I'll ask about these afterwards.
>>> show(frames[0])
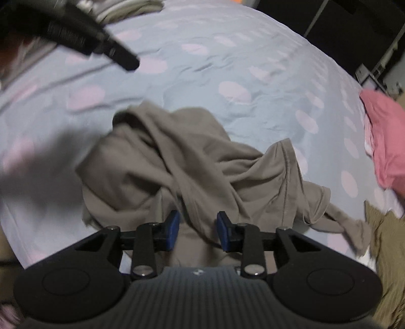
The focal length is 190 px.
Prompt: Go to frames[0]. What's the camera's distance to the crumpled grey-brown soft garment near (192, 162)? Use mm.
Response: 168mm

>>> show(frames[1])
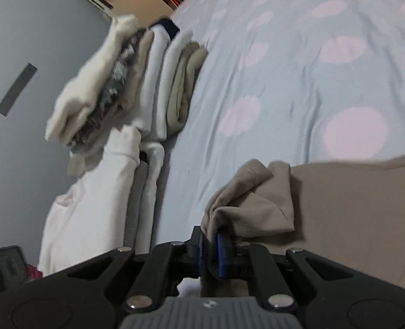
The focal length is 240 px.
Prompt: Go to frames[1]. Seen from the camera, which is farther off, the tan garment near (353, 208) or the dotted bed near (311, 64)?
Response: the dotted bed

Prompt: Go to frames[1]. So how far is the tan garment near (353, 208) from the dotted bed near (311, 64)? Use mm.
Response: 236mm

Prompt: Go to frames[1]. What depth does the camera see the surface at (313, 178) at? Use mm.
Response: 185mm

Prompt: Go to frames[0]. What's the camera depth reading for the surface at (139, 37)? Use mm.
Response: 387mm

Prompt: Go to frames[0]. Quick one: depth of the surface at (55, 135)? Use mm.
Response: 214mm

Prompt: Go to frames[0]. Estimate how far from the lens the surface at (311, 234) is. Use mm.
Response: 248mm

